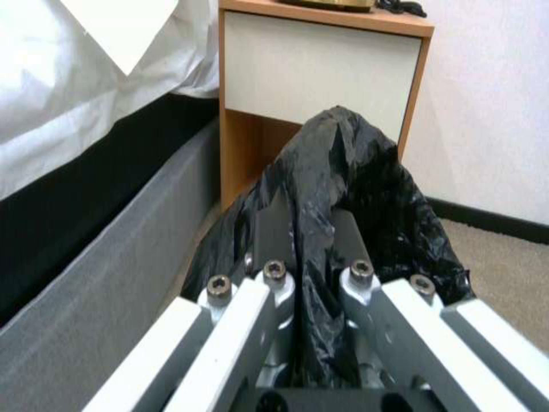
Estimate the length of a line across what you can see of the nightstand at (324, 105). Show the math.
Real size ≈ 40.0 cm
Edges: (219, 105), (414, 105)
Apparent size = 414 - 219 = 195 px
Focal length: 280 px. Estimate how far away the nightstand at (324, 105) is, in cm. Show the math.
Depth = focal length × real size / apparent size = 280 × 40.0 / 195 = 57.4 cm
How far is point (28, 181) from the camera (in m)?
0.278
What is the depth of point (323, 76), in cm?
54.1
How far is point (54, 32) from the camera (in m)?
0.268
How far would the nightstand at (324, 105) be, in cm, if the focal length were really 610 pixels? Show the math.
Depth = focal length × real size / apparent size = 610 × 40.0 / 195 = 125.1 cm
